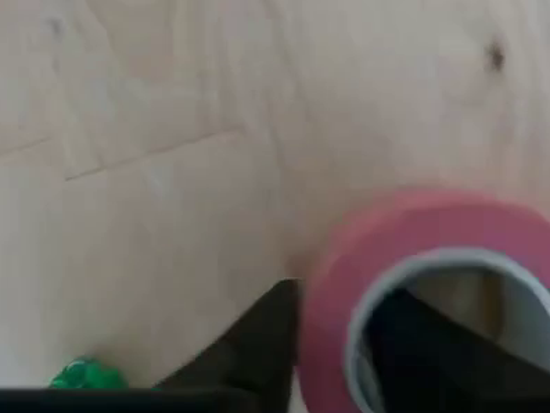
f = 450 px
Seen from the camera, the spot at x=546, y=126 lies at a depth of 9.8 cm.
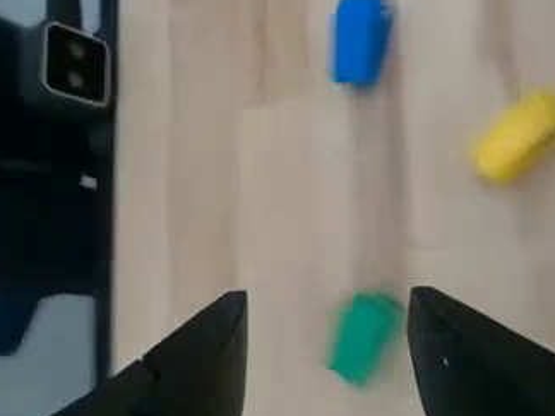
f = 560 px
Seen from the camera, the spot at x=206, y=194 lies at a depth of 29.9 cm.
